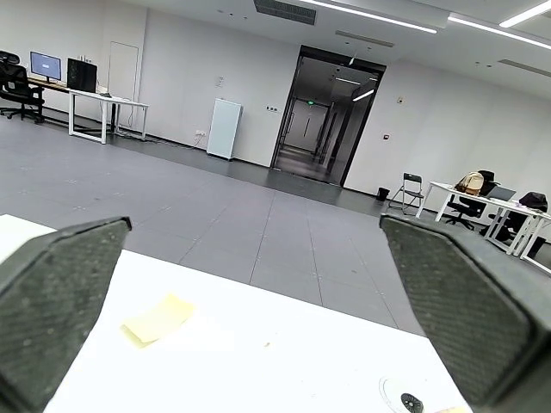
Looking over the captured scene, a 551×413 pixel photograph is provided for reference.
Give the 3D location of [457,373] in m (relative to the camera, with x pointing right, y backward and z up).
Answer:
(0.044, -0.062, -0.038)

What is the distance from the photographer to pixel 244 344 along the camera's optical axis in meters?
0.367

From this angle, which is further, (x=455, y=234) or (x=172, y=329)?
(x=172, y=329)

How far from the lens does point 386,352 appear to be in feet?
1.389

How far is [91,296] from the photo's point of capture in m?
0.075

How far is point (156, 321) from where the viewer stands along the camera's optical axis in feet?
1.193

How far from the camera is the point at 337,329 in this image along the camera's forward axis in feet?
1.456

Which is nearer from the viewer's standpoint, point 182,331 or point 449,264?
point 449,264

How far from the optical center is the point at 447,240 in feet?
0.211

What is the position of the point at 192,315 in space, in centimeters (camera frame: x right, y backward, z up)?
(-11.8, -39.2, -15.0)

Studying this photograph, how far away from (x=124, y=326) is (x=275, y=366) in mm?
205

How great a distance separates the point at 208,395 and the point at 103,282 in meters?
0.274

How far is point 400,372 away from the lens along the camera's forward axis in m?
0.391

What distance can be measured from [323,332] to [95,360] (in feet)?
1.031

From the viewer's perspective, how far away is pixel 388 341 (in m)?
0.450

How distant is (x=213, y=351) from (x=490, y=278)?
356mm

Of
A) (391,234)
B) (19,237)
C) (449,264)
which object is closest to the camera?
(449,264)

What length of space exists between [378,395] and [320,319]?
0.443 ft

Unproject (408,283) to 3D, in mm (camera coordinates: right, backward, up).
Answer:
(42, -80, -21)

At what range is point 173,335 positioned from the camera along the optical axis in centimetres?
35.2

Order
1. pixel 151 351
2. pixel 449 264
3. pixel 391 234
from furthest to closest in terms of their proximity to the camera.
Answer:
pixel 151 351, pixel 391 234, pixel 449 264

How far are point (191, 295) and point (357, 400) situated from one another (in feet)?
0.917

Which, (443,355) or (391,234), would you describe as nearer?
(443,355)
